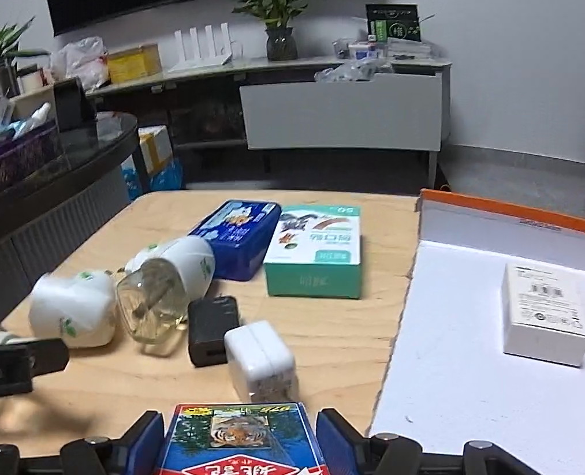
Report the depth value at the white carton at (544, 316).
Approximately 246 mm
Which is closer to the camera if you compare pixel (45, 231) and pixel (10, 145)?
Pixel (10, 145)
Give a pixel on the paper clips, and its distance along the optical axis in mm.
I don't see any paper clips in this image.
